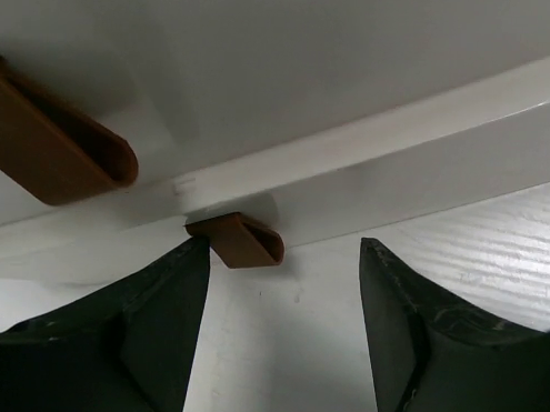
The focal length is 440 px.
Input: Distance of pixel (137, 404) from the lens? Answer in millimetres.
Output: ~88 millimetres.
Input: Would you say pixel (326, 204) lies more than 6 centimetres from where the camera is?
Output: Yes.
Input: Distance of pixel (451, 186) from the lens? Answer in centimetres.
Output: ~14.1 centimetres.
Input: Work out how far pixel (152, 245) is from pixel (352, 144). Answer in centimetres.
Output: ~8.8 centimetres.
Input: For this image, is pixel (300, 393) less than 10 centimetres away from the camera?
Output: No.
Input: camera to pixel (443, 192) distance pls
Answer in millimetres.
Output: ~147 millimetres.
